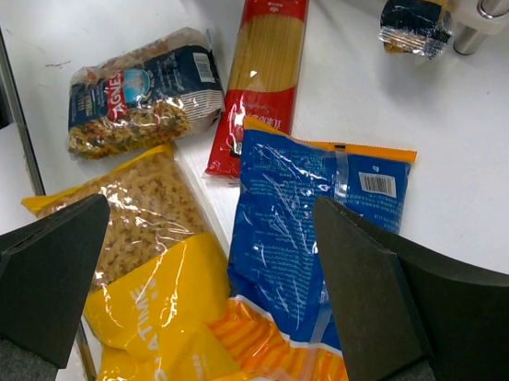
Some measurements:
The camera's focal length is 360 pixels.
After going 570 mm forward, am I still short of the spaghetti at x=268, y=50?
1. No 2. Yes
1
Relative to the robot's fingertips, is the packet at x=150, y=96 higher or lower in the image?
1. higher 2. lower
1
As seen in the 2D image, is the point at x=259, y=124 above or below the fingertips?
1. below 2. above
2
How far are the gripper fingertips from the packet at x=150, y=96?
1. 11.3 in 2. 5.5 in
1
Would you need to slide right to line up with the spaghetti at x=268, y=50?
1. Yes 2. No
1
